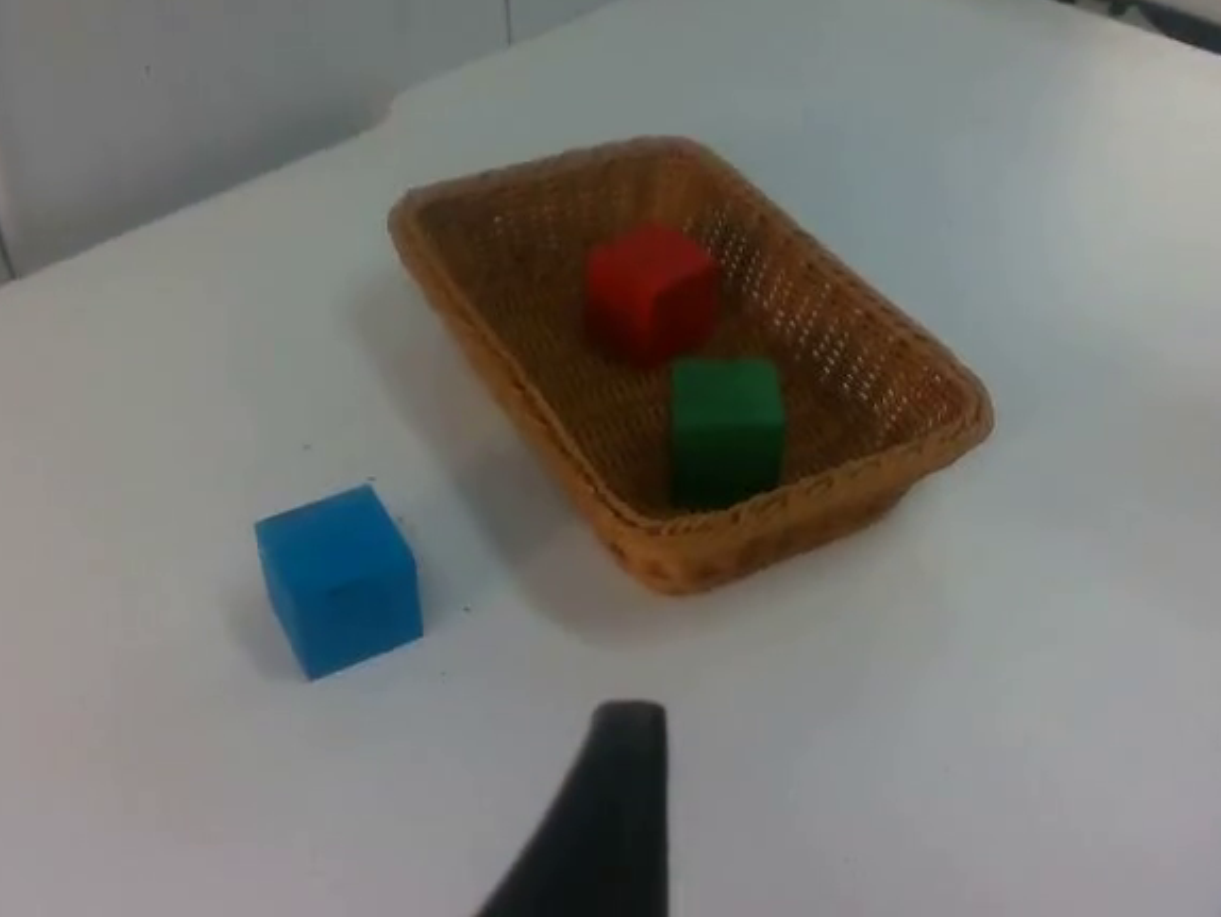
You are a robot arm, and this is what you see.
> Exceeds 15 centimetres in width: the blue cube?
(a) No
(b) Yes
(a)
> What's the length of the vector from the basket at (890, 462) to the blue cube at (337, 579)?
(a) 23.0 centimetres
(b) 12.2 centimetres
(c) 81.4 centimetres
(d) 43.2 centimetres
(a)
